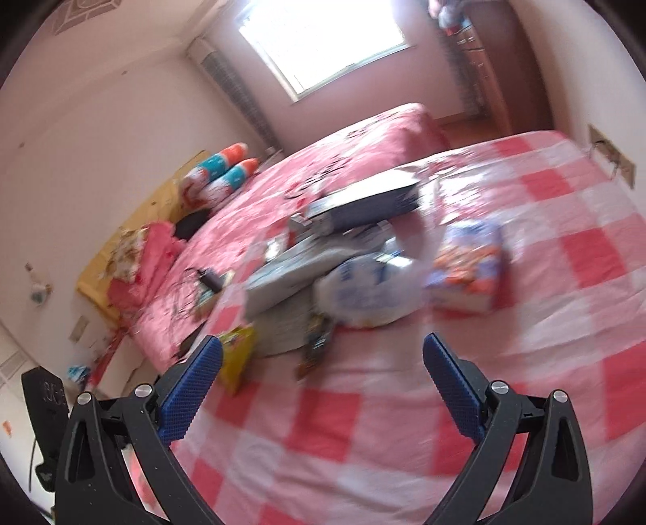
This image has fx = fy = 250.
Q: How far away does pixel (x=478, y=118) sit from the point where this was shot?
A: 1663 millimeters.
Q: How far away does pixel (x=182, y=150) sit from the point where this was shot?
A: 2116 millimeters.
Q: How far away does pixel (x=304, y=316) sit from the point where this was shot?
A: 243 millimeters.
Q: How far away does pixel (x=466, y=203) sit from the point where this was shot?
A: 238 millimeters.
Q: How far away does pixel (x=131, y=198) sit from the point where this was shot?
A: 1708 millimeters.
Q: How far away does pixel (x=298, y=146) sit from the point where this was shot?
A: 2769 millimeters.
